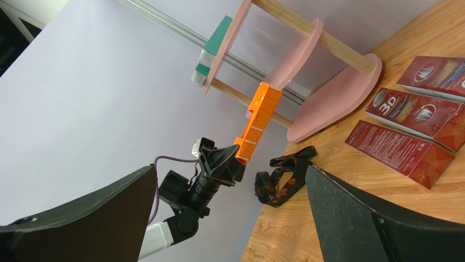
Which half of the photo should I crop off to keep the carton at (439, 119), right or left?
Left
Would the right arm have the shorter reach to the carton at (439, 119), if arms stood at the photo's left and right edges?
Yes
